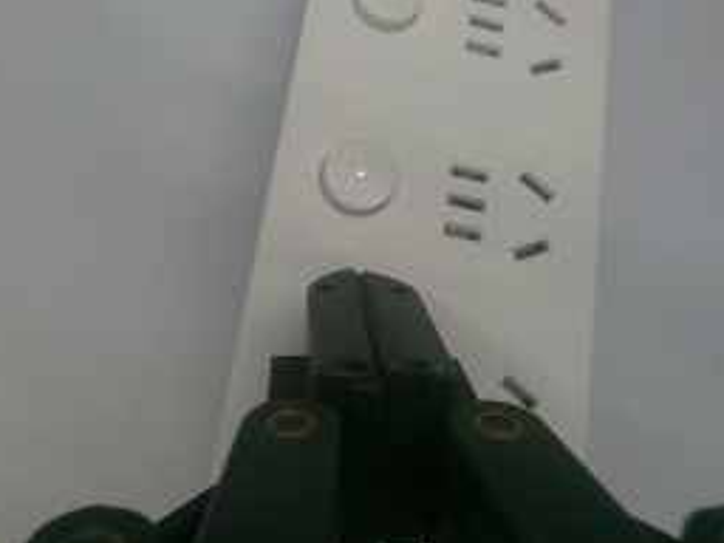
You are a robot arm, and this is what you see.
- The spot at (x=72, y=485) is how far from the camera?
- 12.1 cm
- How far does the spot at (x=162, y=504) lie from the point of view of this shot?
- 12.5 cm
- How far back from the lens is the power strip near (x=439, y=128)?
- 13.6 cm
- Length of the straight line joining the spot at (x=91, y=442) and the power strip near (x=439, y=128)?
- 10.1 cm
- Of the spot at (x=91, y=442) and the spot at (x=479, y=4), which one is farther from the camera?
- the spot at (x=479, y=4)
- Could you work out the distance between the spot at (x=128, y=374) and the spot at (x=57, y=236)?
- 3.6 cm
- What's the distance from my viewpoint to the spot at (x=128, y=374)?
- 13.0 cm
